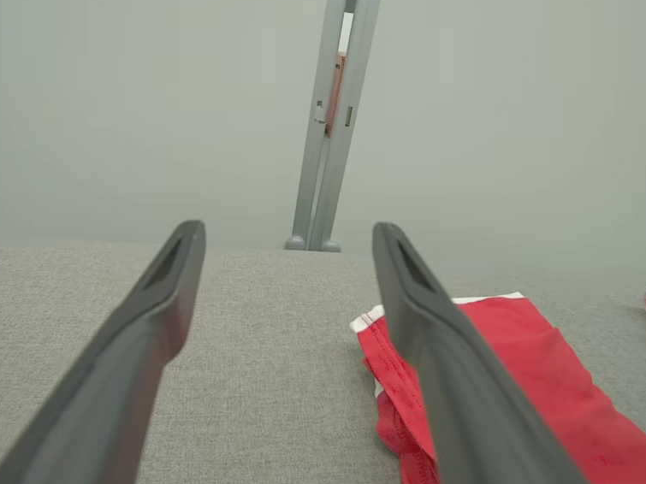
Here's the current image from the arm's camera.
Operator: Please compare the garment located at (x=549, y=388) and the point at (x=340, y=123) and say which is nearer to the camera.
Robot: The closer one is the garment located at (x=549, y=388).
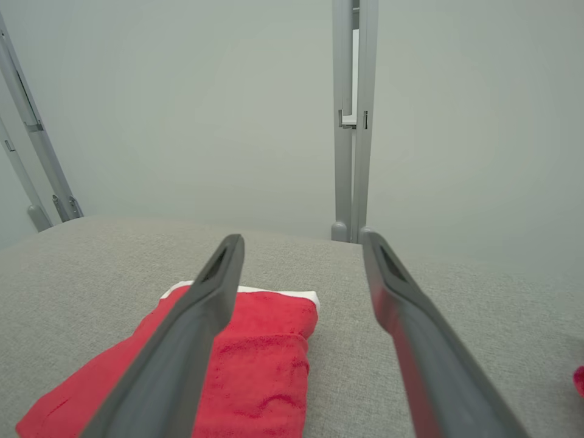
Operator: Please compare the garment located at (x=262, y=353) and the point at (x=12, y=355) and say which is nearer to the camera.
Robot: The closer one is the garment located at (x=262, y=353).
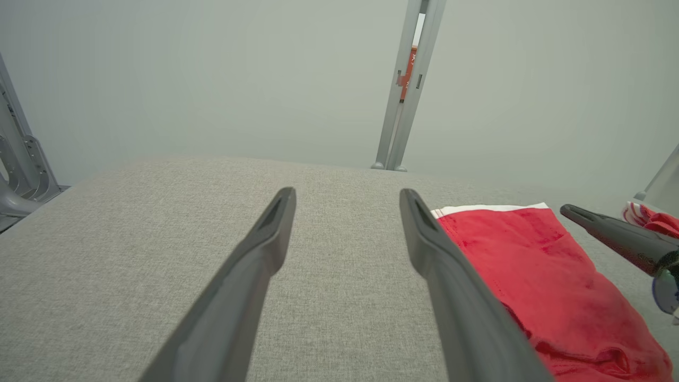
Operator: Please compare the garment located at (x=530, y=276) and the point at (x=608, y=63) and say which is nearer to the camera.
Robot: The closer one is the garment located at (x=530, y=276).
